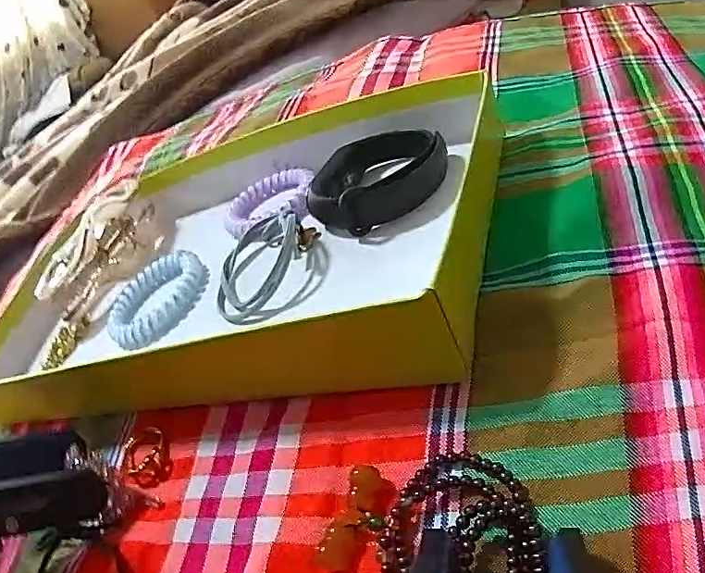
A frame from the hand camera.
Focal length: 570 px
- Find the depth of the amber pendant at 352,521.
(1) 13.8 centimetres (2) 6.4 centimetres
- 1
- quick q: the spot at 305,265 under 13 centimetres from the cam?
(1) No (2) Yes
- 1
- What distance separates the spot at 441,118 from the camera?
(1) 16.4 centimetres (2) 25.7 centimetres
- 2
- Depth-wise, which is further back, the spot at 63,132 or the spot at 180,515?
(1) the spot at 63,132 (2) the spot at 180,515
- 1
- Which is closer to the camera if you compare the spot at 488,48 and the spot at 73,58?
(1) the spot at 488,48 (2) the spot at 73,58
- 1
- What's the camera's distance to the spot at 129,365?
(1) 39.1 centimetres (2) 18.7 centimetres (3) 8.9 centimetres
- 2
